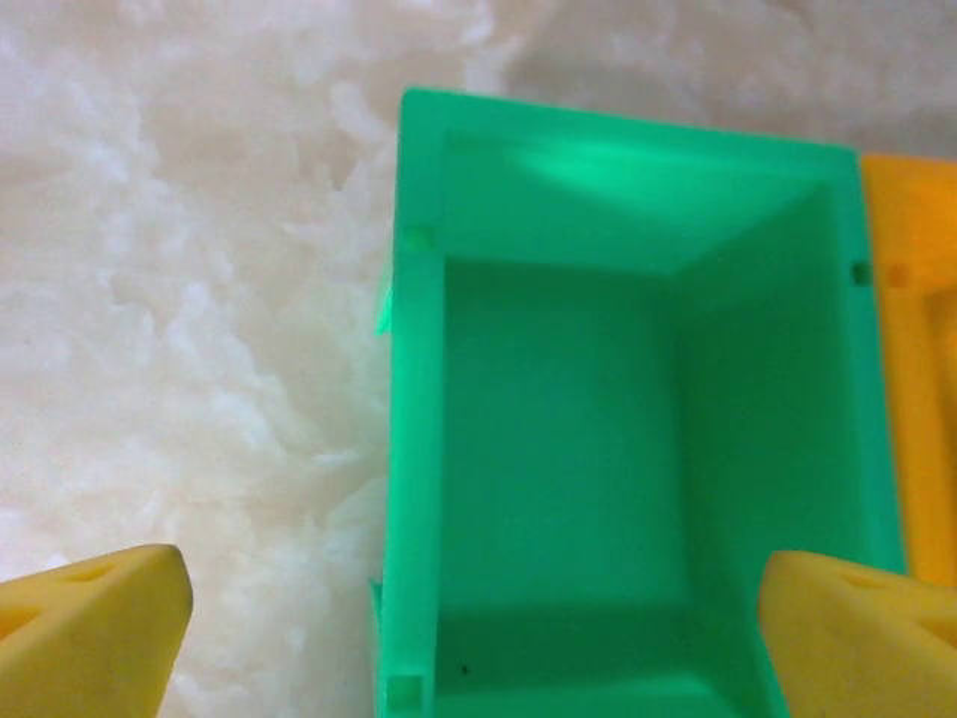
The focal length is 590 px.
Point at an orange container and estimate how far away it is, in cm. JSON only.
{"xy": [912, 193], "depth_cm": 15.8}
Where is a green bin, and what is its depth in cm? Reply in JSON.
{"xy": [633, 317], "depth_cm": 21.5}
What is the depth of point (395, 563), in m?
0.112
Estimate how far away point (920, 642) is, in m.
0.064
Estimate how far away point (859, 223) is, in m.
0.148
